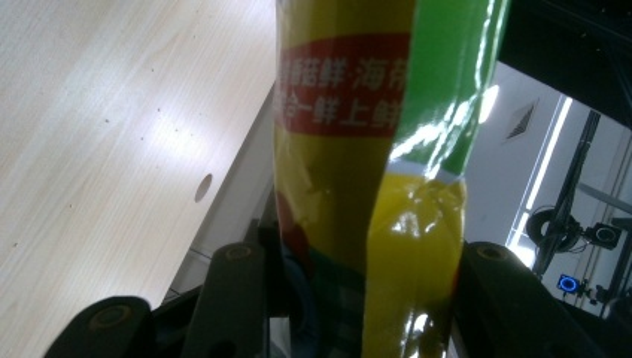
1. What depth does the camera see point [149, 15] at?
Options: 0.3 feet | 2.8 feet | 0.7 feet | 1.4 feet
0.7 feet
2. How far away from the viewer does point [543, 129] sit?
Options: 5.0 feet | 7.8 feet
7.8 feet
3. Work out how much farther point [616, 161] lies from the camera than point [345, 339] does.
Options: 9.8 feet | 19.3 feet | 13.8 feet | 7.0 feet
7.0 feet
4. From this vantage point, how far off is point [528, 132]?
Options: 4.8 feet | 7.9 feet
7.9 feet
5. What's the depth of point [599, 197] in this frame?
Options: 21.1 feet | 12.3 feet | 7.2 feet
7.2 feet
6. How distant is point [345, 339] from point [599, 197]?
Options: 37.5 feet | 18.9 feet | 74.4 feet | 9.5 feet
9.5 feet
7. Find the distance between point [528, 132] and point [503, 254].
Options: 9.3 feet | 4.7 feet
9.3 feet
